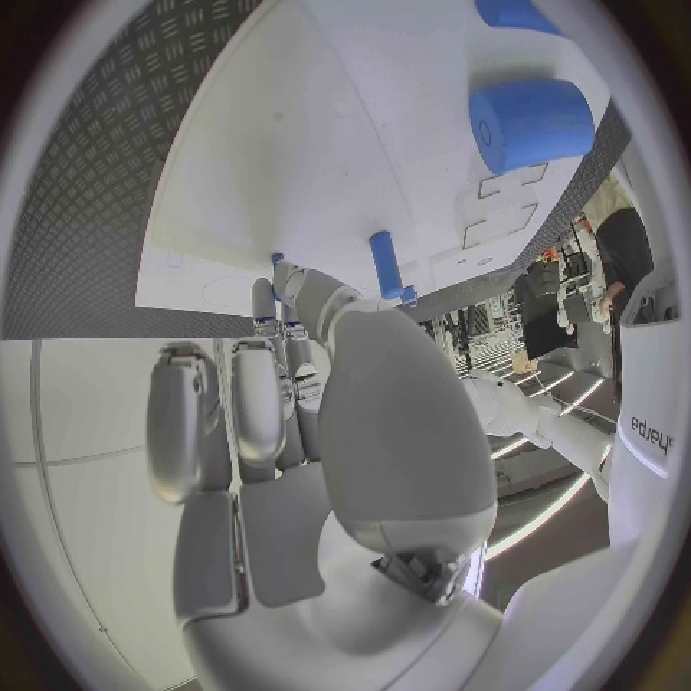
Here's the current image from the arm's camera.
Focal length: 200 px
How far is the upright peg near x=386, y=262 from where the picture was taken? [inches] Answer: Roughly 5.0 inches.
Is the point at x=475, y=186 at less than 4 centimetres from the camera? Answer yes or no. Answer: No.
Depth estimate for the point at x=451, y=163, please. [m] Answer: Roughly 0.085 metres.
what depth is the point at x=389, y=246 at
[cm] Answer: Roughly 12.9 centimetres.
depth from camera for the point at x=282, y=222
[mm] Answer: Roughly 105 millimetres.
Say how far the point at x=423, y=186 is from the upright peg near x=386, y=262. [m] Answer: Roughly 0.050 metres.
